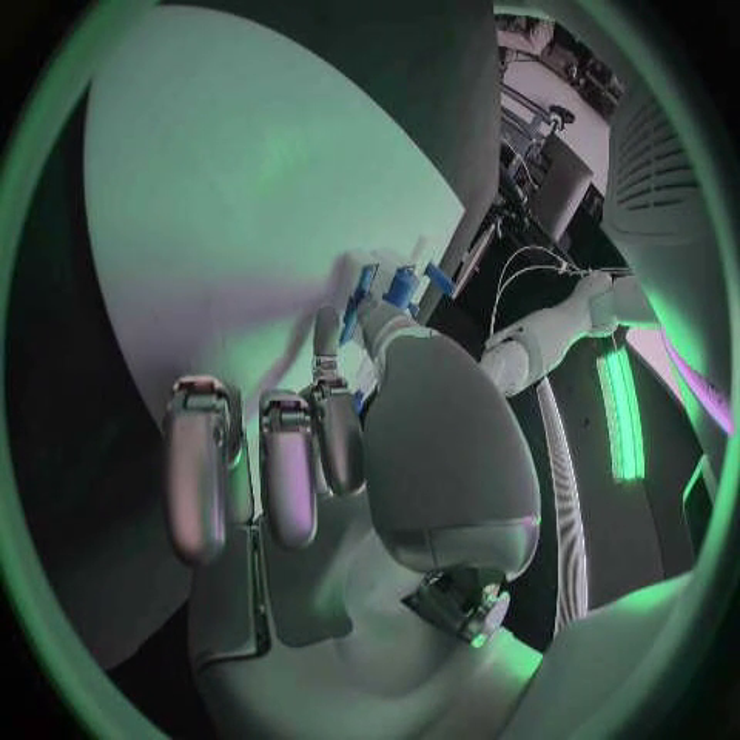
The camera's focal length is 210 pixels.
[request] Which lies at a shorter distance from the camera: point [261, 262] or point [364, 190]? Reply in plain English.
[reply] I'd say point [261, 262].
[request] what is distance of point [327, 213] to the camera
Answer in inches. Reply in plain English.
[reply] Depth: 3.3 inches.
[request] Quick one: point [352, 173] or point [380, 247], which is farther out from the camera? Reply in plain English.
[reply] Point [380, 247], it's more distant.
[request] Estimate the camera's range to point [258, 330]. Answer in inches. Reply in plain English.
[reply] Somewhere near 3.6 inches.
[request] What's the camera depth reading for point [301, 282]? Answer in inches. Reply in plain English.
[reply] Looks like 3.8 inches.
